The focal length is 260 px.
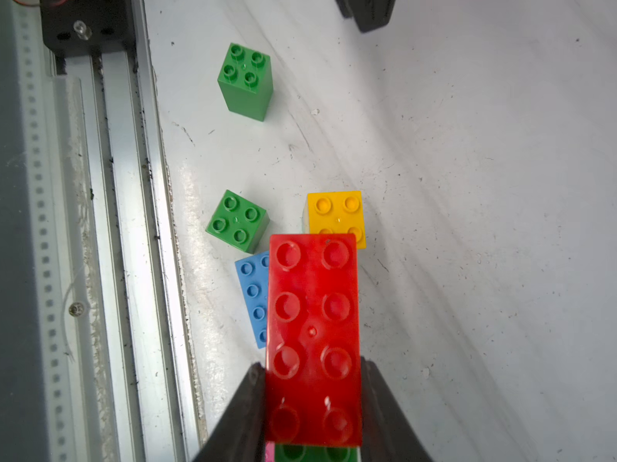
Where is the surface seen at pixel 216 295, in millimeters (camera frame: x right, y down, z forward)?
(-75, 49, 212)

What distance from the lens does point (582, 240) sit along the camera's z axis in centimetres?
24.3

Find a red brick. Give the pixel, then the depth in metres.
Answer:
(313, 312), 0.087 metres

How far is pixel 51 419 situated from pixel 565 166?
1.586ft

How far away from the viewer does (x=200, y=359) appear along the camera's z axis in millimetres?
205

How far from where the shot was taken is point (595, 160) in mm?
255

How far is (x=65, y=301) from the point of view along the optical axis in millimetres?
203

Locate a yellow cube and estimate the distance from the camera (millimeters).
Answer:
[335, 214], 151 millimeters

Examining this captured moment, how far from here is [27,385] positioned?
19.3 cm

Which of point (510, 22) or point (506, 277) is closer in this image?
point (506, 277)

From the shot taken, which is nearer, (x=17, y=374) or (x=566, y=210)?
(x=17, y=374)

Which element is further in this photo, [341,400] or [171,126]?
[171,126]

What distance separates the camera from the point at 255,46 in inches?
9.56

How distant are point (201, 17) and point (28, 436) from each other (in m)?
0.34

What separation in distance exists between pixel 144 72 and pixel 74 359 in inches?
8.98

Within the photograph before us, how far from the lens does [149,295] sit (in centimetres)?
20.9

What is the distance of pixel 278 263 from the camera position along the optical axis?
9.0 centimetres

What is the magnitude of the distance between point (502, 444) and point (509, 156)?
239 mm

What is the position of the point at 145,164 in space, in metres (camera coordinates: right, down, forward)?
(-0.142, -0.054, 0.228)
